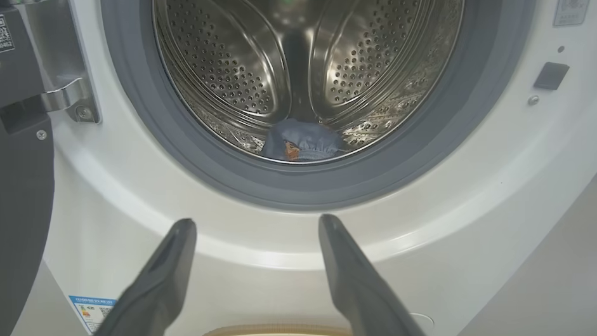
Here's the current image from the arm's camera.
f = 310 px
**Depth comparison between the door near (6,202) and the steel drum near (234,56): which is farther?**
steel drum

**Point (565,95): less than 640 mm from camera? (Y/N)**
Y

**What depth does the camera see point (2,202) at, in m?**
0.183

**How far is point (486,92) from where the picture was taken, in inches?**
10.8

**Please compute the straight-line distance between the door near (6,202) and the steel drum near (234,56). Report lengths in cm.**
41.6

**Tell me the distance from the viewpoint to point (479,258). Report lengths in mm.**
386

